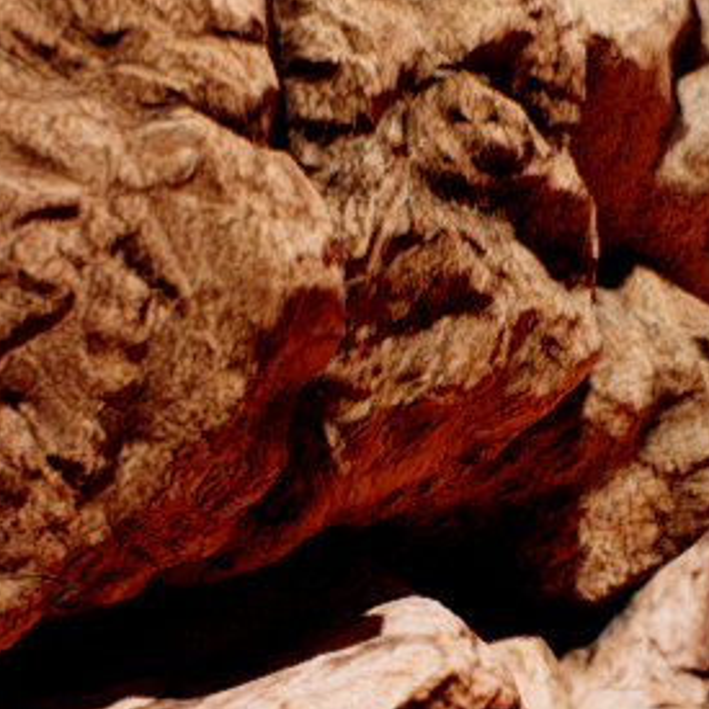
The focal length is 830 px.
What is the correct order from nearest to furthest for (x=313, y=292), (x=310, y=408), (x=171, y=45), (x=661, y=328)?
(x=313, y=292) < (x=171, y=45) < (x=310, y=408) < (x=661, y=328)

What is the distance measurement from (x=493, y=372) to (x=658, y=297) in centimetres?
490

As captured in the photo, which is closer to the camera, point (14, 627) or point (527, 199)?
point (14, 627)

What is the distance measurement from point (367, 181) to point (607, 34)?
475cm

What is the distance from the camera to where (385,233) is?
393 inches

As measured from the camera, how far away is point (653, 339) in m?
13.6

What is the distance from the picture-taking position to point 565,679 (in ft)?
44.4

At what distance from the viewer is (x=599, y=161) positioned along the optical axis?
1327 cm

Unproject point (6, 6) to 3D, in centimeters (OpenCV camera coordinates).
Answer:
(-313, -306, 895)

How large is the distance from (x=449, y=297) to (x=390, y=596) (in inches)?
191

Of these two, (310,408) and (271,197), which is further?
(310,408)

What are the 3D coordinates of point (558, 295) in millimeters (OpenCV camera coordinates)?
(2757, -723, 11131)

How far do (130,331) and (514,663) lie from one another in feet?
28.7

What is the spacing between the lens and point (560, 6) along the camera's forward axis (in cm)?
1134

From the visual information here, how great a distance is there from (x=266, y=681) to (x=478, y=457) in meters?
4.50

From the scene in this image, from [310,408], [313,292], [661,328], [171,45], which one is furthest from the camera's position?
[661,328]

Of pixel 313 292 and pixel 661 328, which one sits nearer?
pixel 313 292

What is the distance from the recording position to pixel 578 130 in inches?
506

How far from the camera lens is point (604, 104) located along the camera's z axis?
1270cm

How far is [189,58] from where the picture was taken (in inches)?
346

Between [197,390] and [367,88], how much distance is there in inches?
158

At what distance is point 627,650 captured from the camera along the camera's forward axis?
43.0 ft

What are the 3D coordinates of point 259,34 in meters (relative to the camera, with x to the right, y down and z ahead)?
(-0.84, -2.98, 9.05)
